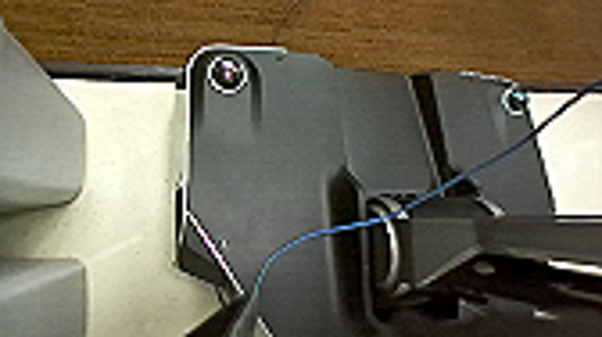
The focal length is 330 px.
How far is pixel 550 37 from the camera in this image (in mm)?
1148

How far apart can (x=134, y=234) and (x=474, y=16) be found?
3.839 feet

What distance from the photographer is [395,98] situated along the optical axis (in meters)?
0.599

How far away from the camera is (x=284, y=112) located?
1.578ft

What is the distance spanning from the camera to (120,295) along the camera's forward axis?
0.645m

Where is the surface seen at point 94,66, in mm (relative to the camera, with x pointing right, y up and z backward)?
(-437, 217, -689)

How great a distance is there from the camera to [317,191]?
0.452 metres

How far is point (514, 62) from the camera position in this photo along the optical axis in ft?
3.499

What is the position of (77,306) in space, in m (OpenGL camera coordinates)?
(-0.402, -0.248, -0.584)

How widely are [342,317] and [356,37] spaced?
771 millimetres

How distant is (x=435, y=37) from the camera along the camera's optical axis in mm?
999

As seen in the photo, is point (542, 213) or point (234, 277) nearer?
point (234, 277)

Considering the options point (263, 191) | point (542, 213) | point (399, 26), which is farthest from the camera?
point (399, 26)

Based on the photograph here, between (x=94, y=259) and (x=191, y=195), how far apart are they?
0.382 m

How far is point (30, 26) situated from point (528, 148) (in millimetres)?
1037

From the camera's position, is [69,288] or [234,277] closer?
[234,277]

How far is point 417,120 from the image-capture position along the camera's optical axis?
0.596m
